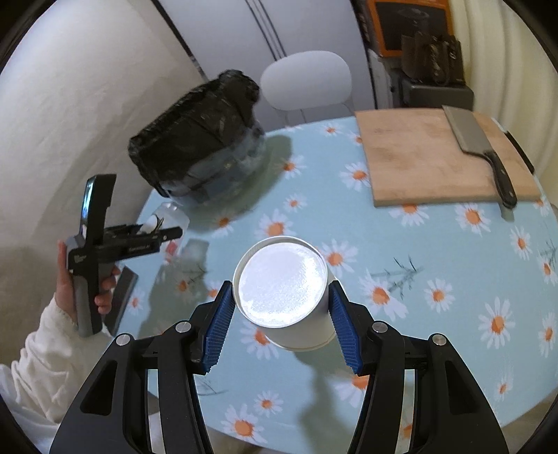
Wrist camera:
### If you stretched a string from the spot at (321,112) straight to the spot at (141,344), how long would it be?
1257 millimeters

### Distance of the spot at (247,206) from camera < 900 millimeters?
Yes

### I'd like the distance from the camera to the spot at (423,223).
242 millimeters

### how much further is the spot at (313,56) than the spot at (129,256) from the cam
465 millimeters

